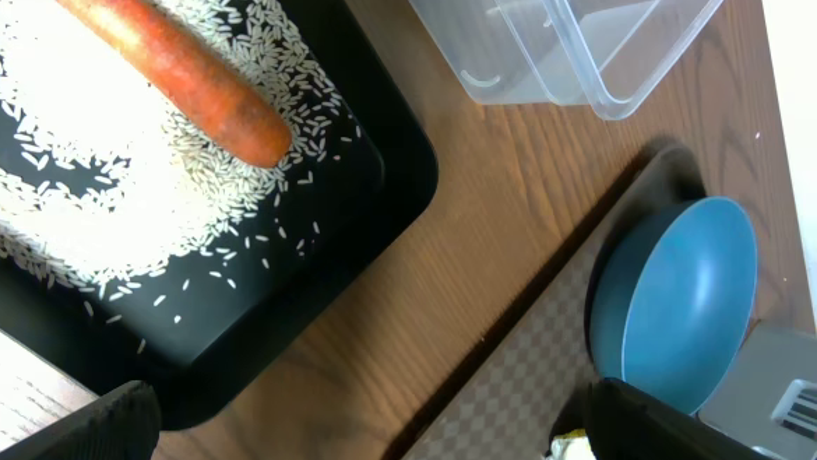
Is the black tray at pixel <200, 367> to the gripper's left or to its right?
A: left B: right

A

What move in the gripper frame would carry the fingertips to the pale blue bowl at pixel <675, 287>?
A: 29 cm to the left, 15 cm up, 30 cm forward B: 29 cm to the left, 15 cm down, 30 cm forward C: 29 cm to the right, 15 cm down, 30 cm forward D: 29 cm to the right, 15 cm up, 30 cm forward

C

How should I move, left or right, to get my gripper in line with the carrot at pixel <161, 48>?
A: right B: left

B

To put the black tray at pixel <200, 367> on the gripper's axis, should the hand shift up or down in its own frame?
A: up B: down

B

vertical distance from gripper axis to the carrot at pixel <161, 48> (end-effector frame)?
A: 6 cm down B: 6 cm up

B

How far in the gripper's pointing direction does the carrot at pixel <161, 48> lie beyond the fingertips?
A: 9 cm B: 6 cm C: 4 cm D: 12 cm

D

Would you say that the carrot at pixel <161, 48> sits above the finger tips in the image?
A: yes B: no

A

